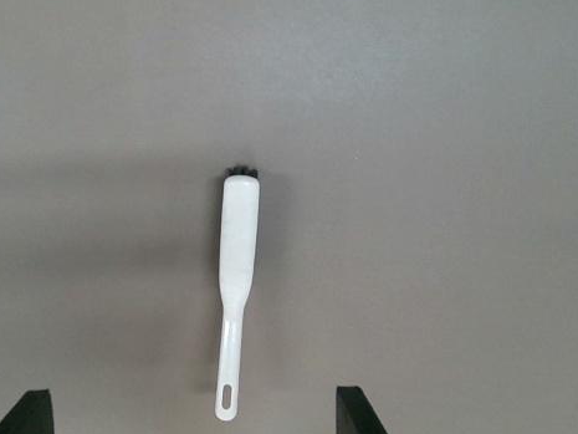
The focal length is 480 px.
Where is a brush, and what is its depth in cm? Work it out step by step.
Position in the image: (241, 187)
Opposite edges: (227, 420), (242, 166)
Apparent size = sqrt((242 - 227)^2 + (420 - 166)^2) = 254 px
Physical size: about 29.6 cm
Depth = focal length * physical size / apparent size = 480 * 29.6 / 254 = 55.9 cm
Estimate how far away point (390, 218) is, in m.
0.57
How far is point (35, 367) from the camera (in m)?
0.63
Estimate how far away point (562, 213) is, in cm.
55.9
